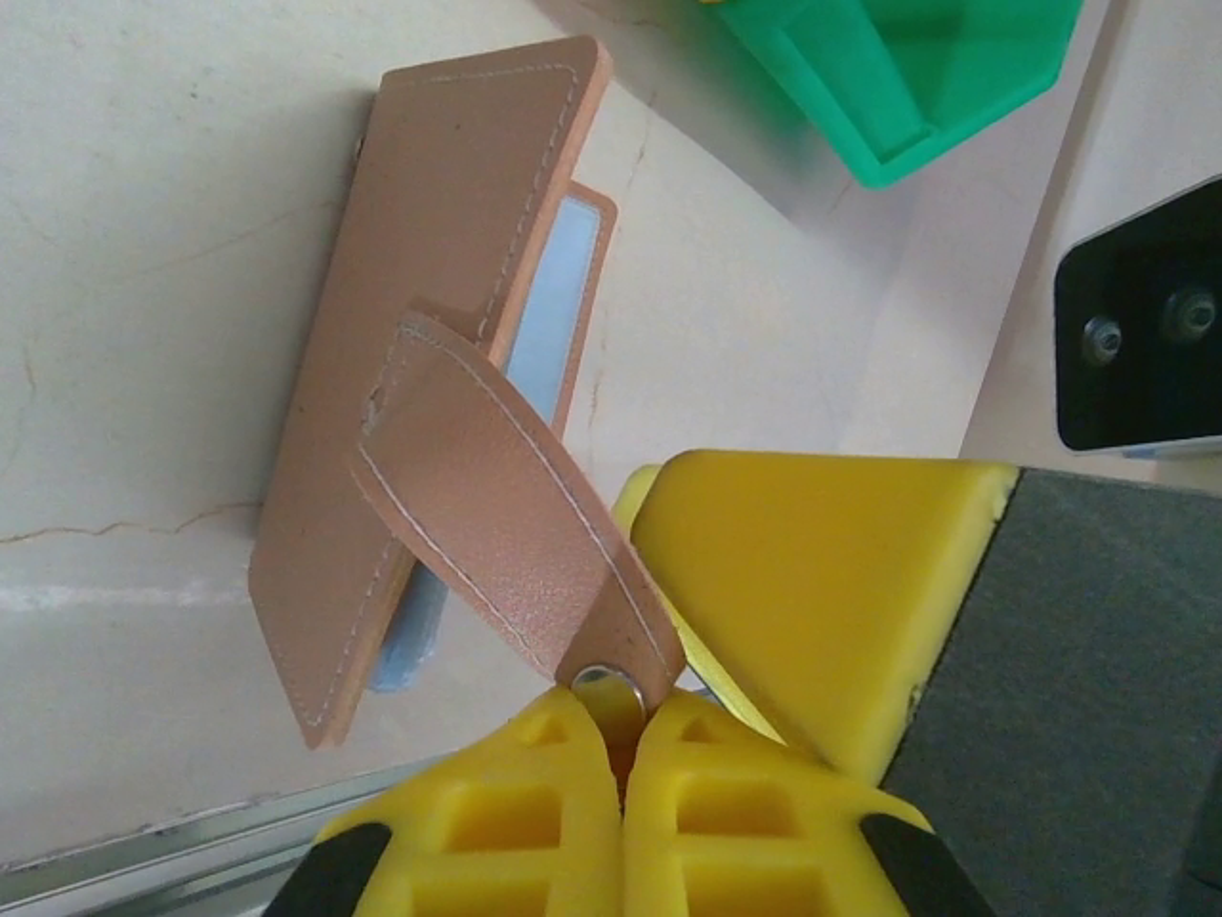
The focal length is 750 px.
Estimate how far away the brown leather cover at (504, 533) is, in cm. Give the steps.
Actual size ≈ 2.0 cm
Endpoints: (448, 583), (577, 470)
Size in the image = √((577 - 448)² + (583 - 470)²) = 171 px
Depth = focal length × actual size / size in the image = 750 × 2.0 / 171 = 8.8 cm
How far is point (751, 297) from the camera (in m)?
0.29
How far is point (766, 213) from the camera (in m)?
0.28
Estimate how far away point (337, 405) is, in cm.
14.0
